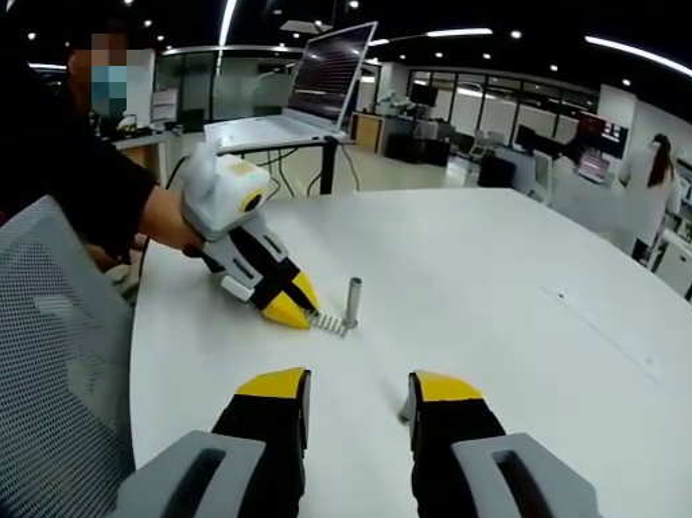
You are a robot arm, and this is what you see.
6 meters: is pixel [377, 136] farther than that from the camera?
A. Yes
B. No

B.

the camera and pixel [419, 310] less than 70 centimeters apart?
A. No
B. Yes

B.

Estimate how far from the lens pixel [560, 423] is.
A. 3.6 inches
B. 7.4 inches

B.

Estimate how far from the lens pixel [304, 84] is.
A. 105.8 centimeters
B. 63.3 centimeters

B.

